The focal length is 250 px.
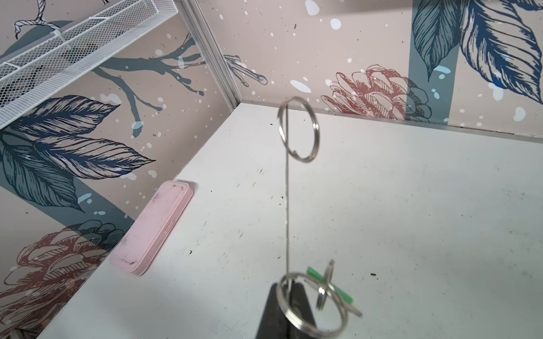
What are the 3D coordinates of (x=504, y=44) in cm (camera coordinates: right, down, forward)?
(39.6, -19.9, 38.9)

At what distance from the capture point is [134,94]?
647 mm

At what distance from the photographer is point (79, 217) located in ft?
2.027

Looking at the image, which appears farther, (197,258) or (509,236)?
(197,258)

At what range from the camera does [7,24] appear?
45.7 centimetres

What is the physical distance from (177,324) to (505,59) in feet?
2.336

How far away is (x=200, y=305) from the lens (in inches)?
18.28

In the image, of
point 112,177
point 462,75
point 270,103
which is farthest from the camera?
point 270,103

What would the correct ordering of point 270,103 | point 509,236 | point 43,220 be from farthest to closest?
point 270,103 → point 43,220 → point 509,236

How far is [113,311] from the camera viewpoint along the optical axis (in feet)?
1.701

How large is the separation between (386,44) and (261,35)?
0.316m

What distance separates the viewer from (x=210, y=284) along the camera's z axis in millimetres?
483

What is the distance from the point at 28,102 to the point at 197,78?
411 millimetres

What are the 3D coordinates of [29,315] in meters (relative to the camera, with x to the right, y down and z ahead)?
(-0.508, 0.286, 0.588)

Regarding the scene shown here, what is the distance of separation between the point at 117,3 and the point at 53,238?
493 mm

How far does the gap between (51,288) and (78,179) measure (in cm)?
23.1

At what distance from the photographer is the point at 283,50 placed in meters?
0.644

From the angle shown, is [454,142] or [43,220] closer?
[454,142]

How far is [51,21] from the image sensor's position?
497mm

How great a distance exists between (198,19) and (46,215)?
0.571 meters

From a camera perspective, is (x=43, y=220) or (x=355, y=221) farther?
(x=43, y=220)

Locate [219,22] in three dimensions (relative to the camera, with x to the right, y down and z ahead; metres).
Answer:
(-0.144, -0.387, 0.689)

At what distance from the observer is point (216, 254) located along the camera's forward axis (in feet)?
1.693
